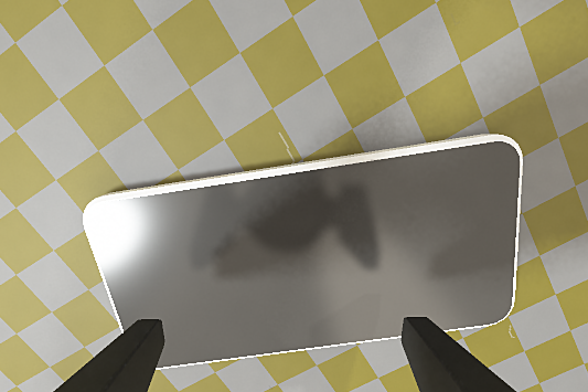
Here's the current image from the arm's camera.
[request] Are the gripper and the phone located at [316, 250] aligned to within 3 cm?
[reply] yes
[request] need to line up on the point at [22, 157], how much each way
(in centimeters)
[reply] left 9.1, up 4.5
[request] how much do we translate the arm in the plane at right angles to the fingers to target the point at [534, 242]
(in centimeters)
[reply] right 9.6, up 1.3
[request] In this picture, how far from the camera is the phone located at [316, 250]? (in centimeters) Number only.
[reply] 12.0
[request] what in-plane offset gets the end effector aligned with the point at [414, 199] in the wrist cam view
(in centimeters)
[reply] right 4.5, up 3.3
